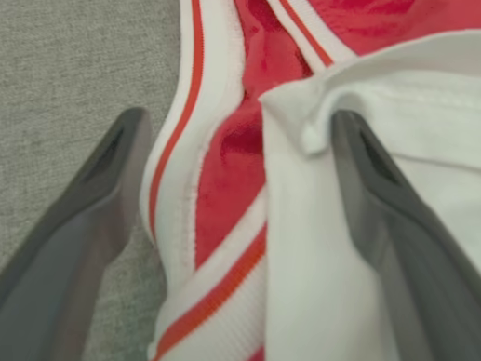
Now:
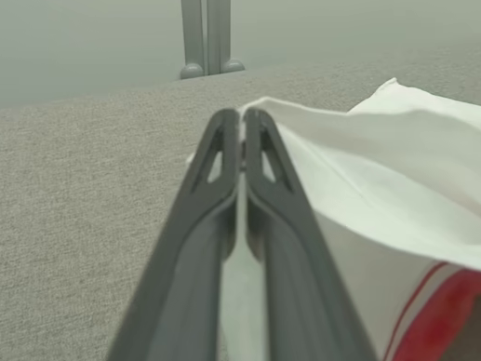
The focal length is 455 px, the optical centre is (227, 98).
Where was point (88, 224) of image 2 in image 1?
out of view
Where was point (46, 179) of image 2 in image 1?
out of view
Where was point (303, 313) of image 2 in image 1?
on the gripper
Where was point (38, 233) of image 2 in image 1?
out of view
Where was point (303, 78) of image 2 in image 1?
out of view
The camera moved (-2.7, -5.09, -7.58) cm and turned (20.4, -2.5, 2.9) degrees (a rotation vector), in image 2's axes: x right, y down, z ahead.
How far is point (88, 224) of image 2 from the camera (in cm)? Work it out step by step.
Same point in image 1: out of view, so can't triangulate
Depth ≈ 26.7 cm
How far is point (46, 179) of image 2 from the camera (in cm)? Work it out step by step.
Same point in image 1: out of view, so can't triangulate
Depth ≈ 30.4 cm
